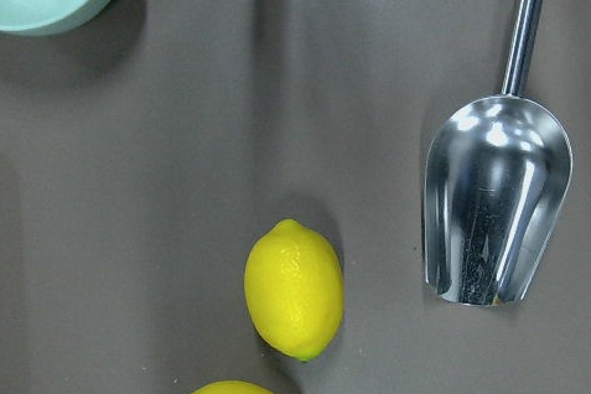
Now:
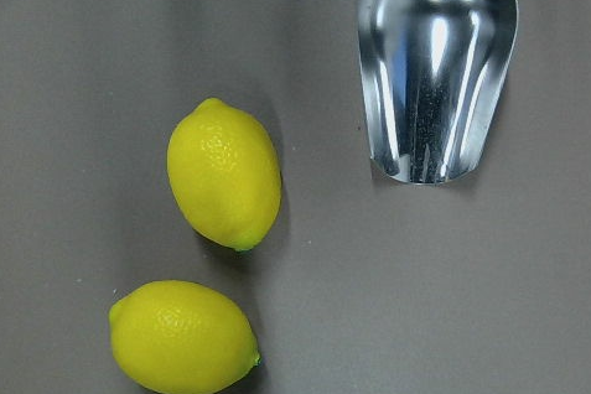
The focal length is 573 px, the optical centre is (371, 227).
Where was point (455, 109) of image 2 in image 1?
[506, 241]
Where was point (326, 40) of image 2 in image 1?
[391, 166]
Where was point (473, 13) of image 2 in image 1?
[530, 158]
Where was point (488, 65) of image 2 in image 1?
[540, 207]
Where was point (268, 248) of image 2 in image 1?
[321, 352]
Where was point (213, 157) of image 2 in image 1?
[289, 279]
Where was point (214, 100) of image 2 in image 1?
[291, 222]
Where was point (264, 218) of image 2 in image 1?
[328, 334]
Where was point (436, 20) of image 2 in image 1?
[496, 162]
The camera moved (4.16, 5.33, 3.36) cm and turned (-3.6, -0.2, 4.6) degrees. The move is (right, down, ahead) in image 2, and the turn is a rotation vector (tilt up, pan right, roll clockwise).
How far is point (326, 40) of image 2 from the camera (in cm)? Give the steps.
In image 1: (391, 166)
Lens distortion: small
Corrected for the turn = (391, 166) rotated by (3.6, 0.2, -4.6) degrees = (387, 128)
Disparity in y = 128 - 40 = 88 px
Pixels from centre = 128 - 227 = -99 px
Depth = (focal length * move down - pixels from centre * move ahead) / disparity = (573 * 5.33 - (-99) * 3.36) / 88 = (3054.09 - (-332.64)) / 88 = 3386.73 / 88 = 38.5 cm
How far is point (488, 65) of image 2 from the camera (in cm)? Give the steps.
In image 1: (540, 207)
Lens distortion: small
Corrected for the turn = (540, 207) rotated by (3.6, 0.2, -4.6) degrees = (539, 157)
Disparity in y = 157 - 65 = 92 px
Pixels from centre = 157 - 227 = -70 px
Depth = (focal length * move down - pixels from centre * move ahead) / disparity = (573 * 5.33 - (-70) * 3.36) / 92 = (3054.09 - (-235.2)) / 92 = 3289.29 / 92 = 35.8 cm
